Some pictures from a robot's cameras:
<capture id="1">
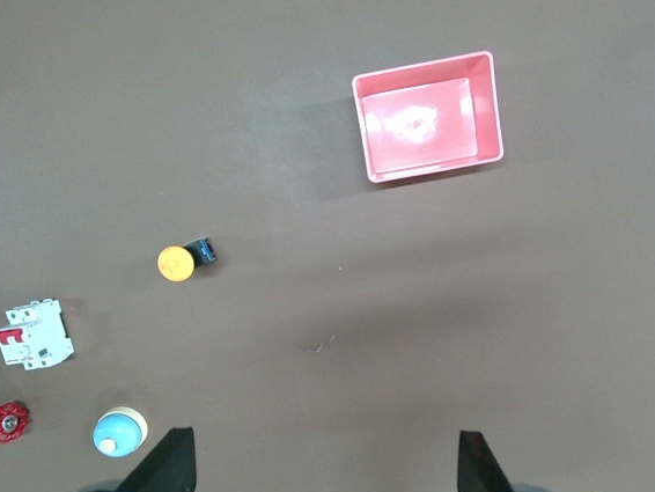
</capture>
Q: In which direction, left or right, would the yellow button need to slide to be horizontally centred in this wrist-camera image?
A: right
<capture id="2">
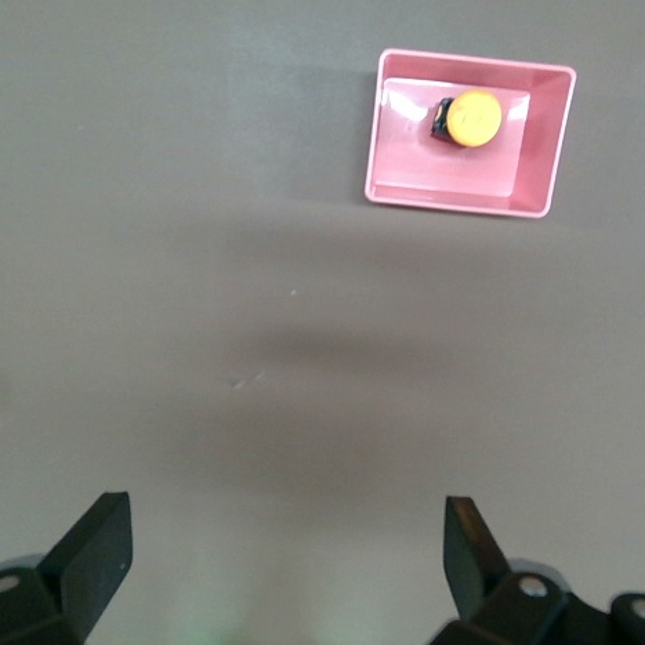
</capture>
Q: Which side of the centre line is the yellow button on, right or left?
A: right
